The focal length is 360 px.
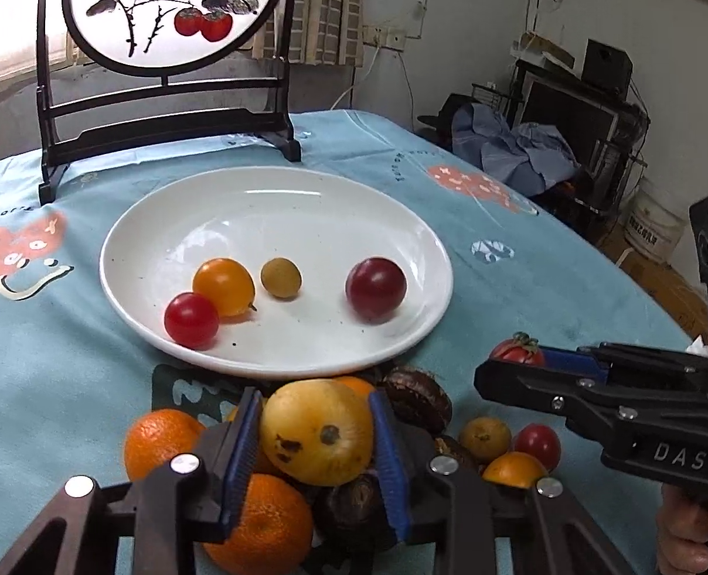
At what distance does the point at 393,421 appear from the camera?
9.9 cm

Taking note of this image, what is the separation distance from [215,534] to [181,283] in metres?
0.207

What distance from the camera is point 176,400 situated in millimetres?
168

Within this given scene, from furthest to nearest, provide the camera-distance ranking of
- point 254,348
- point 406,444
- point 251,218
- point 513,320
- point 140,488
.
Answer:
1. point 251,218
2. point 513,320
3. point 254,348
4. point 406,444
5. point 140,488

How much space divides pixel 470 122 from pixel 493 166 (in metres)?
0.216

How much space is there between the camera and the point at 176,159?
1.401 feet

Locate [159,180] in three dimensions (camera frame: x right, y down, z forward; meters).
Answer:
(-0.220, -0.128, 0.359)

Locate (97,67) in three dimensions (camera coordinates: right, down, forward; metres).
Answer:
(-0.702, -0.653, 0.688)

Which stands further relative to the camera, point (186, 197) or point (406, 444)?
point (186, 197)

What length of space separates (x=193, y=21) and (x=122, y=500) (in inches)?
20.17

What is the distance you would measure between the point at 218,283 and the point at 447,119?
4.064 feet

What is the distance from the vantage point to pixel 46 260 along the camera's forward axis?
0.748 ft

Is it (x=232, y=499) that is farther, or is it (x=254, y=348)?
(x=254, y=348)

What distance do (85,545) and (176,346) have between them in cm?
12.3

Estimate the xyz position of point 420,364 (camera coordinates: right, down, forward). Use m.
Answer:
(0.043, 0.049, 0.224)

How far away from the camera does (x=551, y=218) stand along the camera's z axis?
48.1 centimetres

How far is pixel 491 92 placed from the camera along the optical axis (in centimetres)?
130.9

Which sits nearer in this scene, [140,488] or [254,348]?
[140,488]

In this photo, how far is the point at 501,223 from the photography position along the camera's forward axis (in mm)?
404

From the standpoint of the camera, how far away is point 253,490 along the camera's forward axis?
0.376ft

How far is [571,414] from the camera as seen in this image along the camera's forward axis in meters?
0.111

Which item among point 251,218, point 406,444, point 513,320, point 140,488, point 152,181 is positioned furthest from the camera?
point 152,181

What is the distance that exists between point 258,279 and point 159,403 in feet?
0.381
